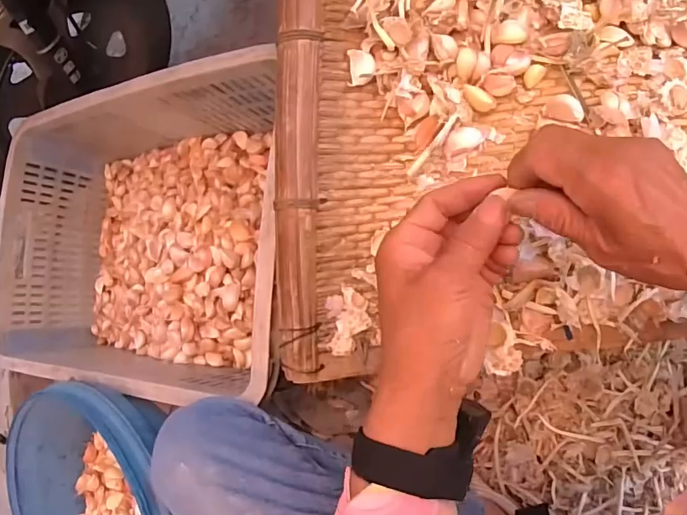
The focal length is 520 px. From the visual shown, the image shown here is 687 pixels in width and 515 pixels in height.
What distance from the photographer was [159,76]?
0.56 metres

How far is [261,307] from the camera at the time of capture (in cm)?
46.3

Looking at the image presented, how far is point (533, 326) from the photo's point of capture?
1.189ft

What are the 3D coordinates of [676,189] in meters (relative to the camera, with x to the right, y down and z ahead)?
(0.155, -0.039, 0.209)

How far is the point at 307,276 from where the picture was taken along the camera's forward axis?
0.39 m

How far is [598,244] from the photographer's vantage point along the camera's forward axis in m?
0.23

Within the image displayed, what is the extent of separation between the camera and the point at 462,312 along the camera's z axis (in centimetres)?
25.3

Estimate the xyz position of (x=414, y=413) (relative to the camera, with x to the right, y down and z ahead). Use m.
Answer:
(0.035, 0.078, 0.250)

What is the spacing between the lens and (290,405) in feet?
2.51

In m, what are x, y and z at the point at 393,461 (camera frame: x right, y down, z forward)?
(0.023, 0.105, 0.252)

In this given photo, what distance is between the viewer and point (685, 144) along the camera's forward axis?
320mm

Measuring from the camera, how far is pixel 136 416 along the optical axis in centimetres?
49.0
